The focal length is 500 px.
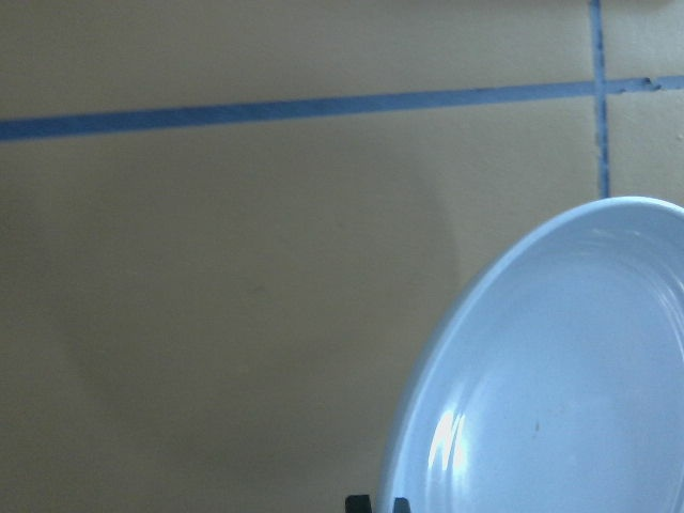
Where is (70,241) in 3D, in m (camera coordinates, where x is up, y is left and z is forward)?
(0.009, 0.127, 0.232)

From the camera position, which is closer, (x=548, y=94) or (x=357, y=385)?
(x=357, y=385)

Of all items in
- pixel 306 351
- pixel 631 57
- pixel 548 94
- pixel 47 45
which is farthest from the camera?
pixel 631 57

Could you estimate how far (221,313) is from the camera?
0.260m

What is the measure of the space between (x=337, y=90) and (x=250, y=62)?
0.048 meters

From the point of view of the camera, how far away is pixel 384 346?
296 mm

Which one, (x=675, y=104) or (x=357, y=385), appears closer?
(x=357, y=385)

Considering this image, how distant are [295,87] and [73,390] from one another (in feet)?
0.618

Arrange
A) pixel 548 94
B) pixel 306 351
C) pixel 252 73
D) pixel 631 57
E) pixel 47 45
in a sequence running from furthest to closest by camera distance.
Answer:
pixel 631 57, pixel 548 94, pixel 306 351, pixel 252 73, pixel 47 45

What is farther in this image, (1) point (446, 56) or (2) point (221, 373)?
(1) point (446, 56)

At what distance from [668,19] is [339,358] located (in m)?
0.341

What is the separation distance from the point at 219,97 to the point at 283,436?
0.185 m

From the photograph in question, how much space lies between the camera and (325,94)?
271 millimetres

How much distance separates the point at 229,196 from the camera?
10.10 inches

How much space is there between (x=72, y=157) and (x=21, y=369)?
0.331 ft

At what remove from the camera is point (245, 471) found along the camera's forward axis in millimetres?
272

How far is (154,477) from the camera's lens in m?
0.255

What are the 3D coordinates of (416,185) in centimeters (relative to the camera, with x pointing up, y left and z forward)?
(4.4, -4.4, 29.5)

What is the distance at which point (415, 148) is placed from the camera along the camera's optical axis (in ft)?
0.961

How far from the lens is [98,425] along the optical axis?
0.244m

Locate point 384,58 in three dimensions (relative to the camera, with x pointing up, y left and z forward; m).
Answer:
(0.114, -0.024, 0.281)

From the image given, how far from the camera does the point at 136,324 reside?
9.68 inches

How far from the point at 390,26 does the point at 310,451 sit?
0.809 ft
